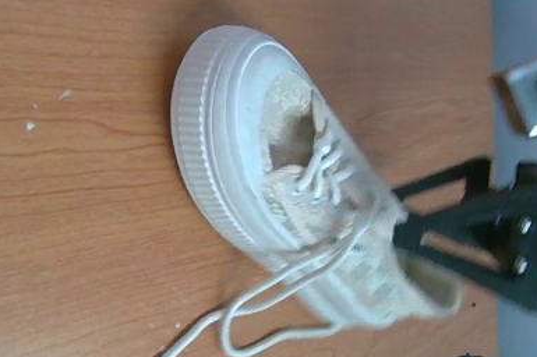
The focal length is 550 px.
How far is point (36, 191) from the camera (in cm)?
25.5
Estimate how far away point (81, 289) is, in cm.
27.2
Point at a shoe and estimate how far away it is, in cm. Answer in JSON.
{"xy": [275, 172], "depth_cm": 29.1}
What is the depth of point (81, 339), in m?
0.273
